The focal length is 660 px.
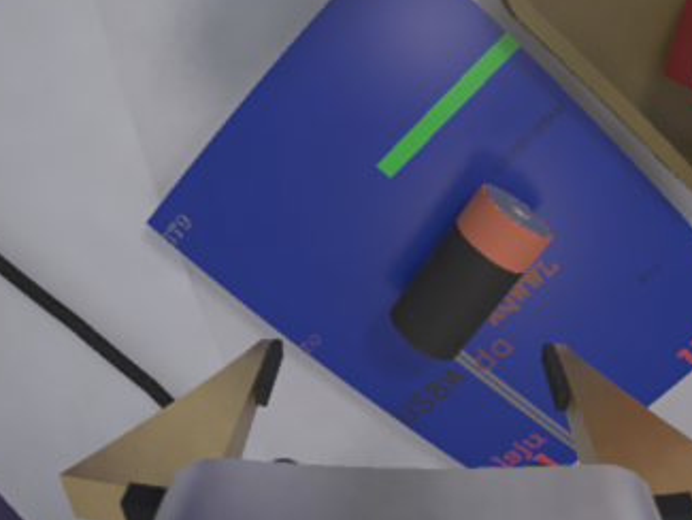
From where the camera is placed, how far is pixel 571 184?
0.195 m

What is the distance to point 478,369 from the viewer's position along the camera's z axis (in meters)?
0.228

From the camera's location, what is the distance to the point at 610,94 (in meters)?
0.170

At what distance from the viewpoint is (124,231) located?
0.770ft

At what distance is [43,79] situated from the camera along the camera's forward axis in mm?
213

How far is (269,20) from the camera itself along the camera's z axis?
19.5cm

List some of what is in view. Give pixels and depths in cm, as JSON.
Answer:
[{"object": "battery", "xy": [469, 273], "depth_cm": 18.4}, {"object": "book", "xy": [394, 177], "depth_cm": 20.0}]
